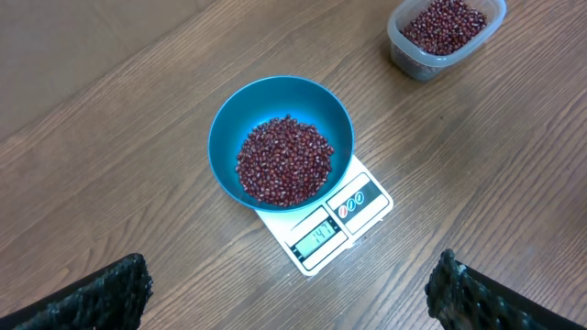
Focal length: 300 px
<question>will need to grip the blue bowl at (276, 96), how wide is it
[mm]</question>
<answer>167 mm</answer>
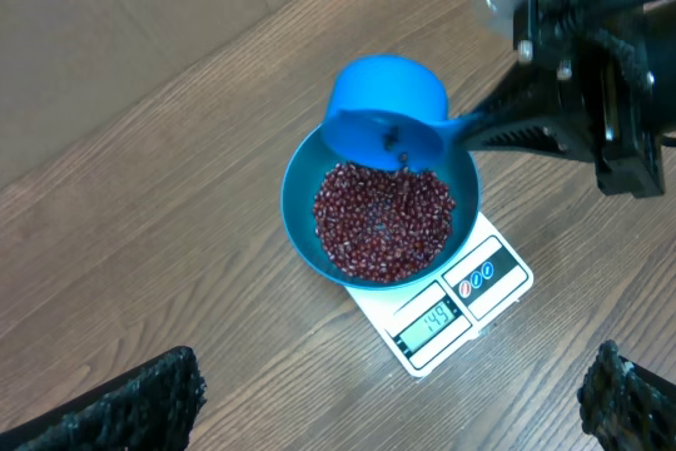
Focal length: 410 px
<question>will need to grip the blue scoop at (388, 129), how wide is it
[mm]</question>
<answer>82 mm</answer>
